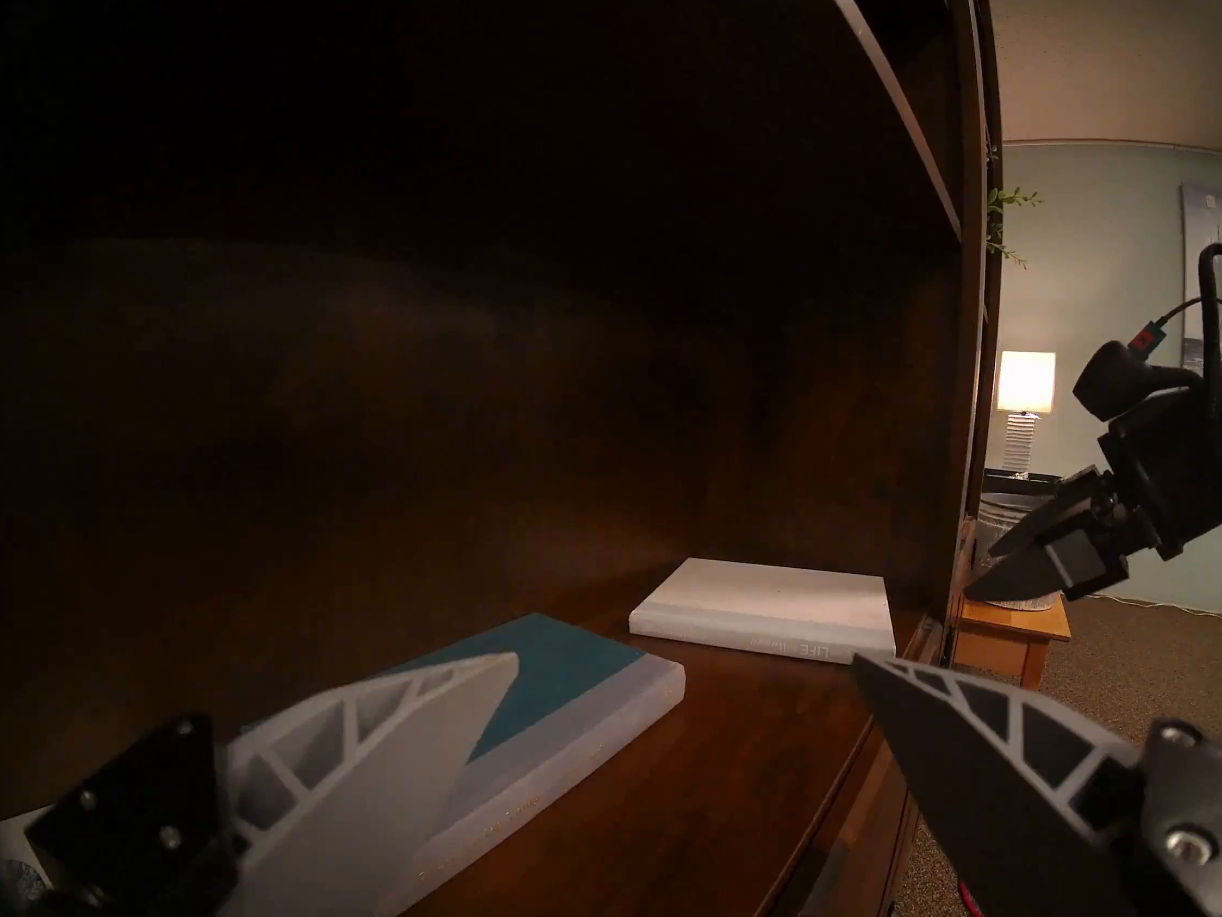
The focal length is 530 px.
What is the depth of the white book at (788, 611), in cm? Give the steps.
Physical size ≈ 23.7 cm
Edges: (647, 597), (890, 622)
Size in the image = √((890 - 647)² + (622 - 597)²) = 244 px
Depth = focal length · physical size / size in the image = 530 · 23.7 / 244 = 51.5 cm
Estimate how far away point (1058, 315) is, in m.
2.643
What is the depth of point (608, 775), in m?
0.308
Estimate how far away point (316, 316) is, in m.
0.285
